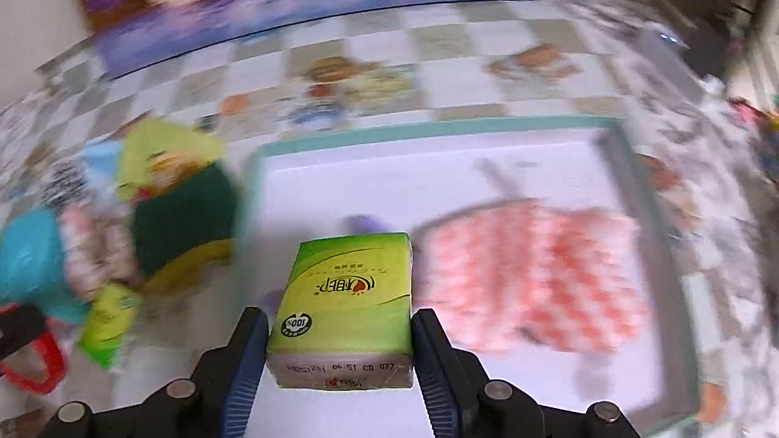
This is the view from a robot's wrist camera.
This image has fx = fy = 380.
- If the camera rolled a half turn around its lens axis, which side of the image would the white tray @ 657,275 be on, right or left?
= left
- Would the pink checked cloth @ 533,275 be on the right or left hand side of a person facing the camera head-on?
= left
